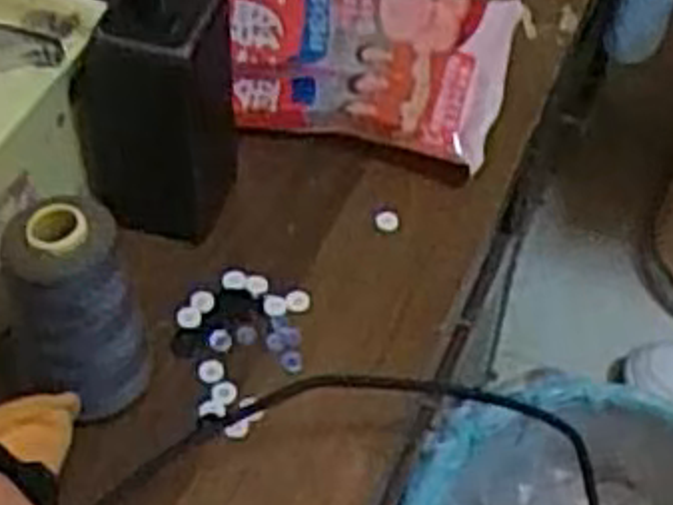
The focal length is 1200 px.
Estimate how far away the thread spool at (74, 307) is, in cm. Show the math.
Edges: (54, 196), (92, 421)
Real span ≈ 9.5 cm
Apparent span = sqrt((92 - 54)^2 + (421 - 196)^2) = 228 px
Depth = focal length * real span / apparent span = 1200 * 9.5 / 228 = 50.0 cm
